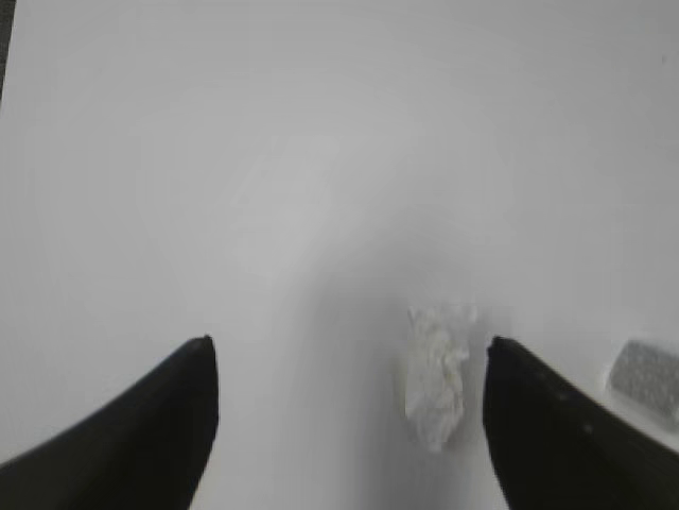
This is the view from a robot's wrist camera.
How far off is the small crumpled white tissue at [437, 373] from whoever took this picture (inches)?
about 13.6 inches

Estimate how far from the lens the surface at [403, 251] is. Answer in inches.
about 14.5 inches

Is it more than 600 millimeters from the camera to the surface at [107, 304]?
no

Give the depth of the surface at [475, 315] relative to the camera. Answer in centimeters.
about 36.2 centimeters

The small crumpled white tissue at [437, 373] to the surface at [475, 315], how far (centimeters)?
about 5.0 centimeters

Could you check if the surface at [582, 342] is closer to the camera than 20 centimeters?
no

